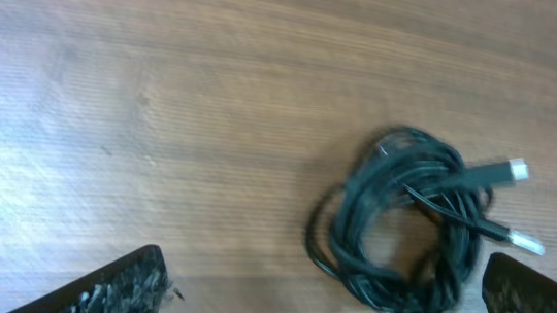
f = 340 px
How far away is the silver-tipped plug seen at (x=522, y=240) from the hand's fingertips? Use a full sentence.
The silver-tipped plug seen at (x=522, y=240) is located 10.1 cm from the end effector's fingertips.

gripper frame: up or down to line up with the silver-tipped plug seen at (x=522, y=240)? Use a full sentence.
In gripper coordinates, pointing straight at the silver-tipped plug seen at (x=522, y=240) requires the gripper to move down.

